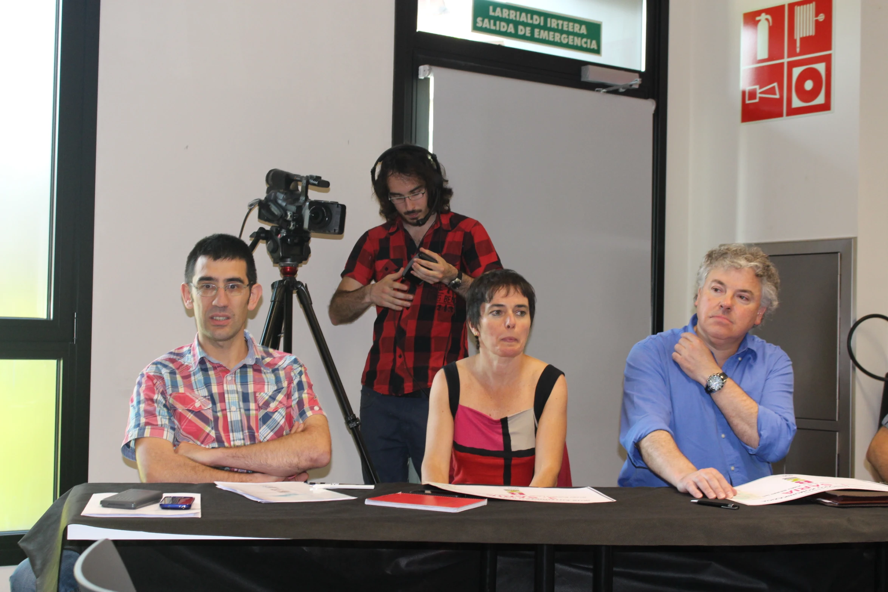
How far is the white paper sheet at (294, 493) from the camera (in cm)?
147.9
